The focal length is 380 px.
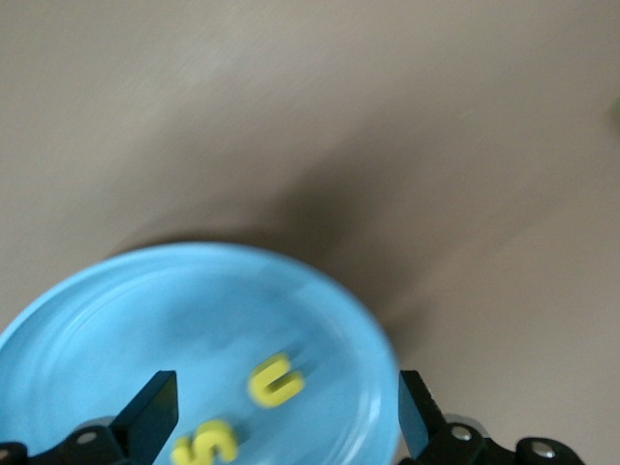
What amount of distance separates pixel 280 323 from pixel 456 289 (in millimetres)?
100

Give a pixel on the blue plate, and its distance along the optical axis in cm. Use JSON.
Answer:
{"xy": [116, 319], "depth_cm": 17.4}

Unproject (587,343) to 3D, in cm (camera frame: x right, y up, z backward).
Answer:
(17.4, -6.8, -23.6)

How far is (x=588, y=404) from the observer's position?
249 mm

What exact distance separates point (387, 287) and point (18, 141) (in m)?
0.18

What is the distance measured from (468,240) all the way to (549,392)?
12.6cm

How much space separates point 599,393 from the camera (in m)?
0.25

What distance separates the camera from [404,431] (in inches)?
5.50

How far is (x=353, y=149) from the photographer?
0.18m

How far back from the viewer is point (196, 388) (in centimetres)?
19.1

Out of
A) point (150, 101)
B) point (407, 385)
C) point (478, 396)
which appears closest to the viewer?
point (407, 385)

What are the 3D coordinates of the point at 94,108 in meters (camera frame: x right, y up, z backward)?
(-0.093, 0.054, -0.158)

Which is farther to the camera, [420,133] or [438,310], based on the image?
[438,310]

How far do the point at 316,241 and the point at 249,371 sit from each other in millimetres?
75

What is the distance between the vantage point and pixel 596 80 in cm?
19.3

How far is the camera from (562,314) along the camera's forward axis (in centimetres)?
22.7

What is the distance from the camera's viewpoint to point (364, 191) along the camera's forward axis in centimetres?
18.6

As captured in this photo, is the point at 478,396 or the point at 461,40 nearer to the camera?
the point at 461,40
